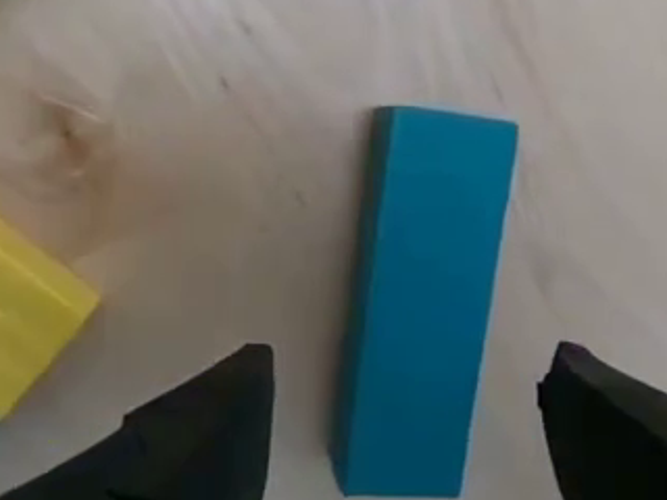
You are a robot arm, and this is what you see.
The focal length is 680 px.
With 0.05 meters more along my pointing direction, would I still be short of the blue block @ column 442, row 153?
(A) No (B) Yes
(A)
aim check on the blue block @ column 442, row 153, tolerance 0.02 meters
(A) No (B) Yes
(A)
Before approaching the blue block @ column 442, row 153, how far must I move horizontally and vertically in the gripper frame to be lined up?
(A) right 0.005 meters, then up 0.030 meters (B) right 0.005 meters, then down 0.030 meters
(A)
